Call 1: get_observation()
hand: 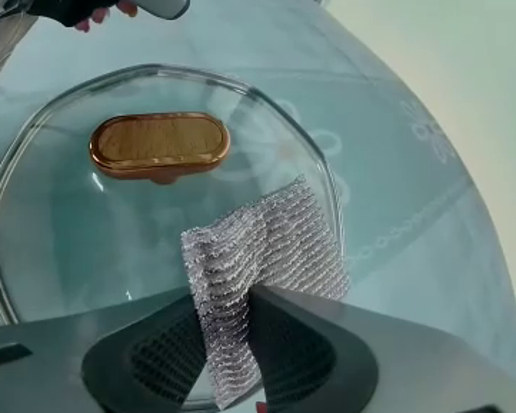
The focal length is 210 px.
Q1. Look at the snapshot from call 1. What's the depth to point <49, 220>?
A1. 0.120 m

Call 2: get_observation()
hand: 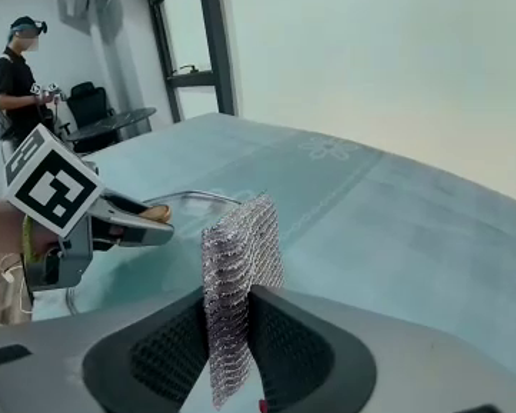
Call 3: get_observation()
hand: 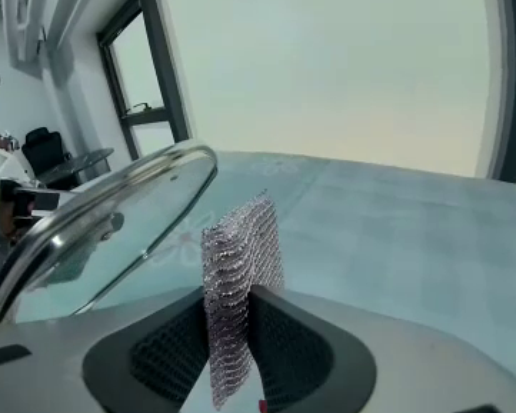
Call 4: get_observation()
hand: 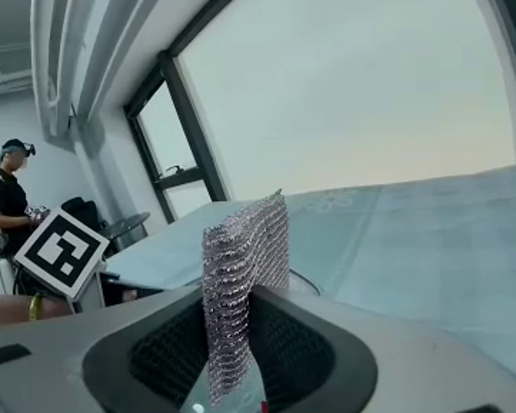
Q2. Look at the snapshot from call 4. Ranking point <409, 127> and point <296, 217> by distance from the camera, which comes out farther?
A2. Point <409, 127>

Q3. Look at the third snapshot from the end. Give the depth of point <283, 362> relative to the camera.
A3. 0.081 m

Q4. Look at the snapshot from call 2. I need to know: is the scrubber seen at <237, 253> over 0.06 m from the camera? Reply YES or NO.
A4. YES

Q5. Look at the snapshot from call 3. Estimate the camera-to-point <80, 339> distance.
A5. 0.050 m

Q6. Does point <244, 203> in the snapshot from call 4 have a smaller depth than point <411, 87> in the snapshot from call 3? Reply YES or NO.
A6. NO

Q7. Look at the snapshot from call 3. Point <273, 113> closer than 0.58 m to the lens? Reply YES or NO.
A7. NO

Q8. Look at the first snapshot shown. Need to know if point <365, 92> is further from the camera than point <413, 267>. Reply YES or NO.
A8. YES

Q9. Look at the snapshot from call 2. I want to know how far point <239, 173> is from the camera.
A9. 0.486 m

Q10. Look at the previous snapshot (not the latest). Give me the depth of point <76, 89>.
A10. 1.477 m

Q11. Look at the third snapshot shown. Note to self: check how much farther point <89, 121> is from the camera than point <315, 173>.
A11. 1.032 m

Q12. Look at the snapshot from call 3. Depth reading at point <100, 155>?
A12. 1.416 m

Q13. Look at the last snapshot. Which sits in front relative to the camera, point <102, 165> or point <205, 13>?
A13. Point <205, 13>

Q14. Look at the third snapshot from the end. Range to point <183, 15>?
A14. 1.214 m

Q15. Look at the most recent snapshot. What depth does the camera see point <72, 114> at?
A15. 1.830 m

